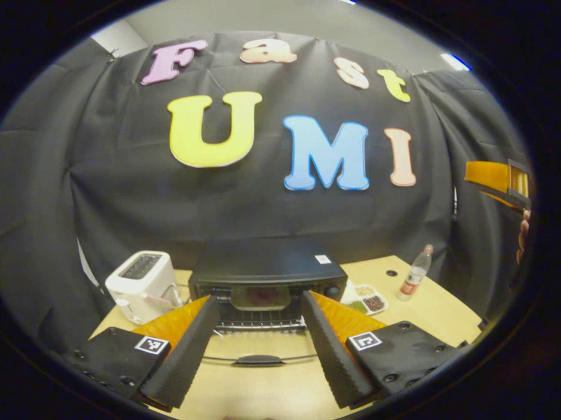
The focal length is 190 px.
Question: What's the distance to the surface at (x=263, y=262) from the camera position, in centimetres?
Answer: About 42cm

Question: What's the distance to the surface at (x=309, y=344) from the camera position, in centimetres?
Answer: About 34cm

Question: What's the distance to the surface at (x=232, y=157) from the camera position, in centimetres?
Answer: About 58cm

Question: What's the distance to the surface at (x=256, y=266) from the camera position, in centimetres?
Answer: About 40cm

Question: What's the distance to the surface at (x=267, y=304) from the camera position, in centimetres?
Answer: About 41cm

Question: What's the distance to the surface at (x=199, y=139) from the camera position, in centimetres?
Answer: About 55cm

